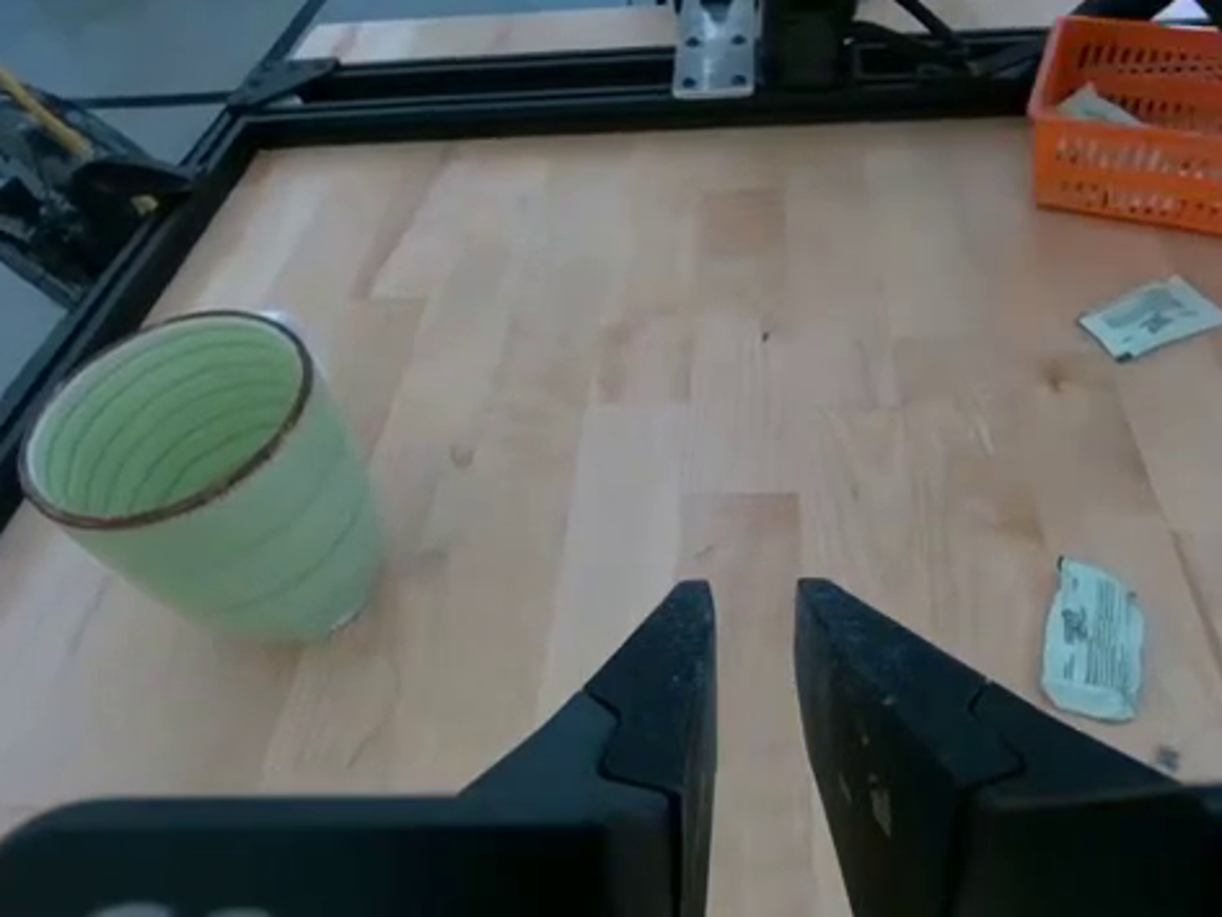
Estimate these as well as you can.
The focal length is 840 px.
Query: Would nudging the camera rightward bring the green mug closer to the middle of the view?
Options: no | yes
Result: no
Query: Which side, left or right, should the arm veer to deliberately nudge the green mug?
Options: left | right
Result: left
